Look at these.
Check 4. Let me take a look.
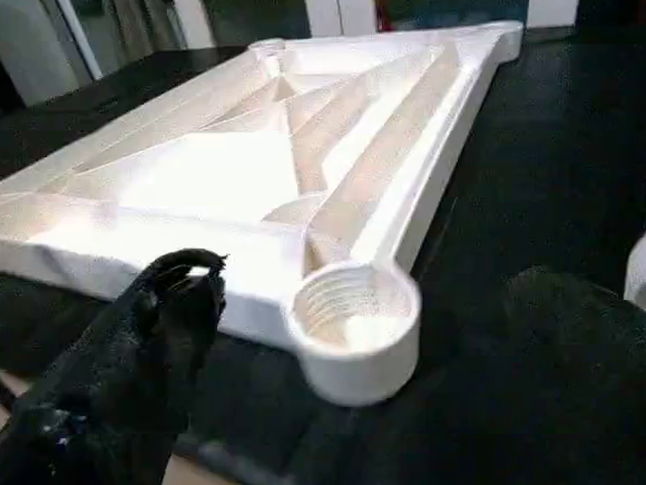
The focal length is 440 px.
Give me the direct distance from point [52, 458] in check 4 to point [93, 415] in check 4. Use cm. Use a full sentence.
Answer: Measured in 3D, the distance from point [52, 458] in check 4 to point [93, 415] in check 4 is 0.6 cm.
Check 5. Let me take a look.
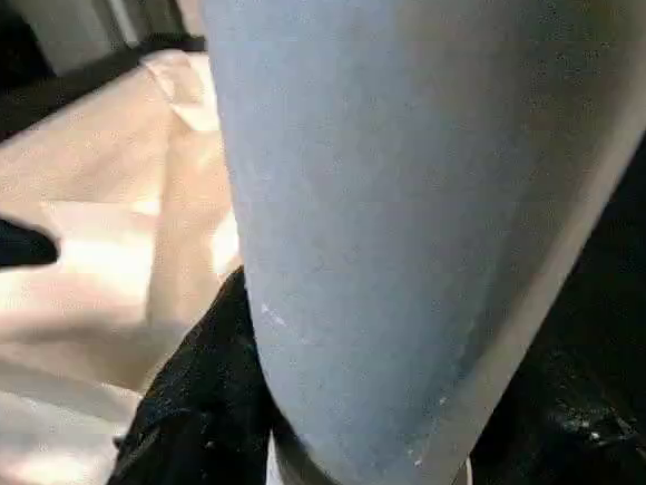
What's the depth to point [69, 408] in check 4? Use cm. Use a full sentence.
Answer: From the lens, point [69, 408] in check 4 is about 5.5 cm away.
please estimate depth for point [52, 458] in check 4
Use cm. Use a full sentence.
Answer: From the lens, point [52, 458] in check 4 is about 5.2 cm away.
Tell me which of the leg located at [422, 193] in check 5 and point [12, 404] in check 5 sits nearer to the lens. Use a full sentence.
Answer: Of the leg located at [422, 193] in check 5 and point [12, 404] in check 5, the shallower in depth is the leg located at [422, 193] in check 5.
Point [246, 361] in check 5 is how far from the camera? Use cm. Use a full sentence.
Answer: The photo places point [246, 361] in check 5 at a depth of 7.6 cm.
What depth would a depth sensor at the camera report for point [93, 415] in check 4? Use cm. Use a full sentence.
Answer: Point [93, 415] in check 4 is at a depth of 5.6 cm.
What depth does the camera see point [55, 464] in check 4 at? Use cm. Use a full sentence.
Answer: The distance between the lens and point [55, 464] in check 4 is 5.2 cm.
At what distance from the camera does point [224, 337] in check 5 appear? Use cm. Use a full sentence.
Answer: Relative to the camera, point [224, 337] in check 5 sits at a depth of 7.7 cm.
